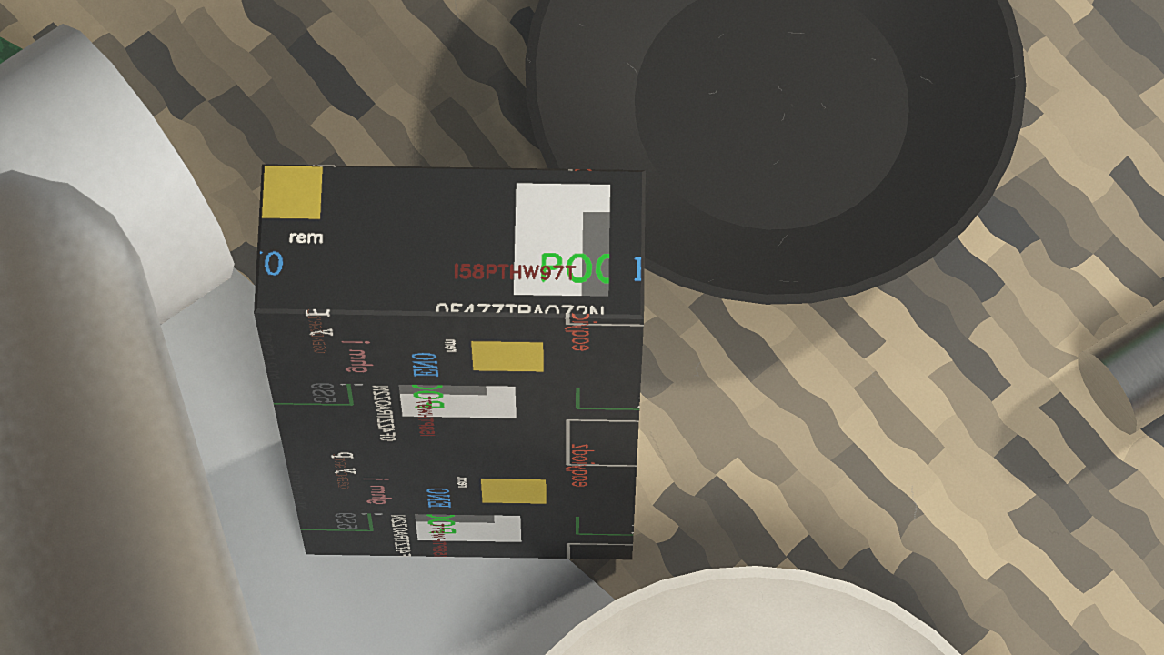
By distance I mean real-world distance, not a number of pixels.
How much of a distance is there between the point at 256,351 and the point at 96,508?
16.85 inches

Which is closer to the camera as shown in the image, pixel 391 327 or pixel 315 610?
pixel 391 327

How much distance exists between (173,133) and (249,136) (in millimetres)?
22

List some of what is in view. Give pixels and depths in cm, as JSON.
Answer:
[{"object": "box", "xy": [456, 356], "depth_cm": 85.8}]

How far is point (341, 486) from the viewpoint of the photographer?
946 millimetres

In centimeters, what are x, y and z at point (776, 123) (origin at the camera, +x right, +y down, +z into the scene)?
(5.6, -5.8, 104.7)

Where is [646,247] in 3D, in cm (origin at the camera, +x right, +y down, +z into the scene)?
(1.8, -2.2, 101.3)

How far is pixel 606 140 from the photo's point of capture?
1038 millimetres

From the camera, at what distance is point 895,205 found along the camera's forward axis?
103.2cm

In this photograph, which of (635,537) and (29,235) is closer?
(29,235)

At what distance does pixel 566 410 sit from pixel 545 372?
2.6 centimetres

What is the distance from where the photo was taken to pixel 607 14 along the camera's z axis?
3.445 feet

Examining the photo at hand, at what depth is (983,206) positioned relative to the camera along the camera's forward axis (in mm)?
1015

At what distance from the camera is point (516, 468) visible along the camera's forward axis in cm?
93.0

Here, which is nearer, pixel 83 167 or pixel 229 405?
pixel 83 167

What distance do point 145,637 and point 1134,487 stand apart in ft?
1.647

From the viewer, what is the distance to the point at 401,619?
39.08 inches

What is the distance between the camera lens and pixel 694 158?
3.421 ft
